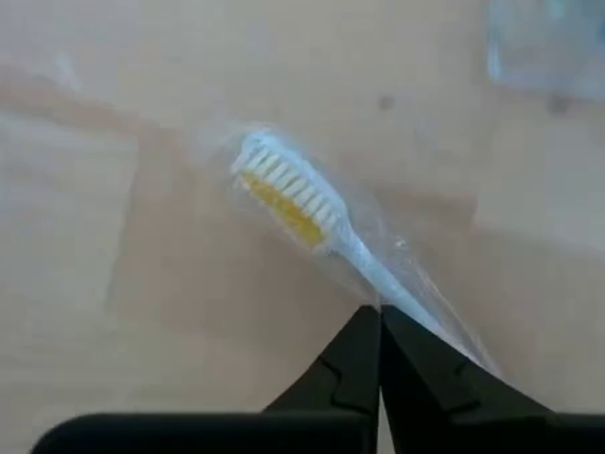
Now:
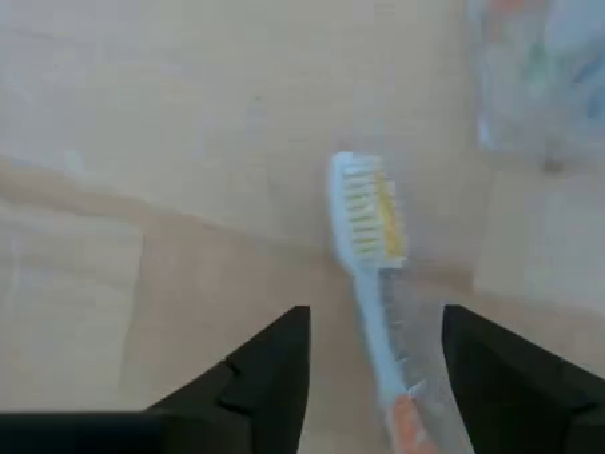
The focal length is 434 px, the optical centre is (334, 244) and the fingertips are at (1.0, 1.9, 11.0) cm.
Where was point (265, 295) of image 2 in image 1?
[257, 221]
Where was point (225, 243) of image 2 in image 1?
[218, 168]
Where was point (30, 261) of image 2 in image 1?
[12, 171]
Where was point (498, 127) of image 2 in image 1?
[509, 59]
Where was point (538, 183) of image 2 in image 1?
[544, 121]
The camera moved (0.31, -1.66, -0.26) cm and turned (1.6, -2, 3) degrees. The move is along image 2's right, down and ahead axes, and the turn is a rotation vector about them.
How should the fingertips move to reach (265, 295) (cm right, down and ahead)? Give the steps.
Same point in image 1: (257, 221)
Lens distortion: small
With the camera's turn undone = (257, 221) rotated by (-1.6, 2, -3) degrees = (272, 237)
Parallax in y = 237 - 295 = -58 px
Pixels from centre = 237 - 244 = -7 px
Depth = (focal length * move down - pixels from centre * move ahead) / parallax = (434 * (-1.66) - (-7) * (-0.26)) / (-58) = (-720.44 - 1.82) / (-58) = -722.26 / (-58) = 12.5 cm
Right of the camera = (x - centre x) * depth / focal length = (265 - 334) * 12.5 / 434 = -2.0 cm
Down from the camera = (y - centre y) * depth / focal length = (295 - 244) * 12.5 / 434 = 1.5 cm
Offset = (right, down, depth) - fingertips = (-2.0, 1.5, 12.5) - (1.0, 1.9, 11.0) = (-3.0, -0.4, 1.5) cm
Between the fingers? maybe
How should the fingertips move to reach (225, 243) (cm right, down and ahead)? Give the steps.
Same point in image 1: (218, 168)
Lens distortion: small
With the camera's turn undone = (218, 168) rotated by (-1.6, 2, -3) degrees = (231, 187)
Parallax in y = 187 - 243 = -56 px
Pixels from centre = 187 - 244 = -57 px
Depth = (focal length * move down - pixels from centre * move ahead) / parallax = (434 * (-1.66) - (-57) * (-0.26)) / (-56) = (-720.44 - 14.82) / (-56) = -735.26 / (-56) = 13.1 cm
Right of the camera = (x - centre x) * depth / focal length = (225 - 334) * 13.1 / 434 = -3.3 cm
Down from the camera = (y - centre y) * depth / focal length = (243 - 244) * 13.1 / 434 = 0.0 cm
Offset = (right, down, depth) - fingertips = (-3.3, 0.0, 13.1) - (1.0, 1.9, 11.0) = (-4.3, -1.9, 2.1) cm
Between the fingers? no
